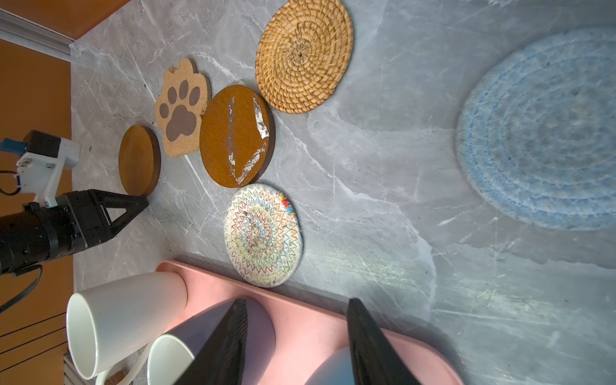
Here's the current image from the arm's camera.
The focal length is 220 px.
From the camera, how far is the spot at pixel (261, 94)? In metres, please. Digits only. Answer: 0.242
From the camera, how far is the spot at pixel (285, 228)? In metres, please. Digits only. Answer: 0.221
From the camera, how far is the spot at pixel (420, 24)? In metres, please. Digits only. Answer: 0.166
